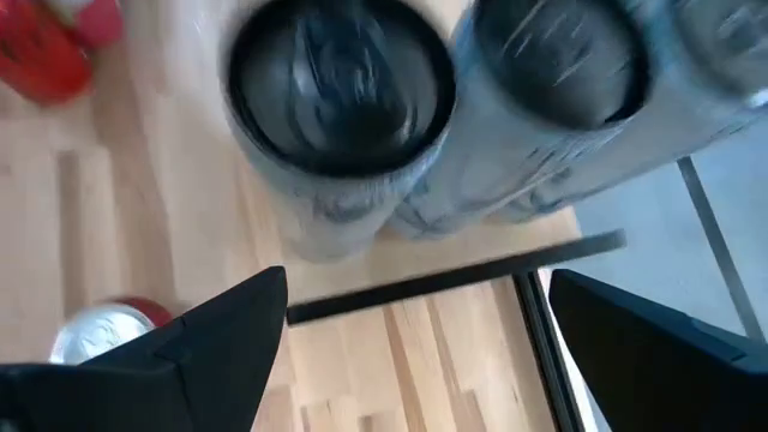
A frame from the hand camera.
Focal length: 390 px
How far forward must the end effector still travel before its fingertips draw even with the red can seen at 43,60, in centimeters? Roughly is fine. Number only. 24
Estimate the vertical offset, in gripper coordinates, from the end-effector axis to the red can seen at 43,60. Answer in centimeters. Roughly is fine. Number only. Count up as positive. 6
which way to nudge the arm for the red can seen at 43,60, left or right left
